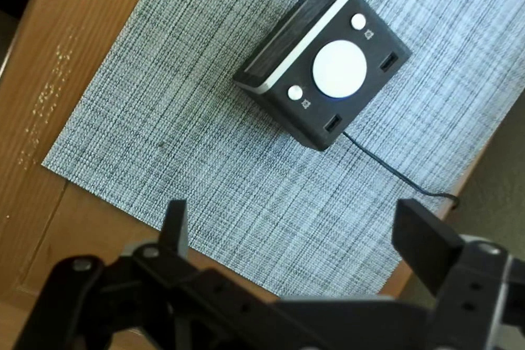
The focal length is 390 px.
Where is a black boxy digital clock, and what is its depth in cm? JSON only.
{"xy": [330, 54], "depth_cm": 27.1}
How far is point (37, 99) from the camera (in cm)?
32.2
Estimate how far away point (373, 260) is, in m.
0.387
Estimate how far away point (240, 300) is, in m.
0.087
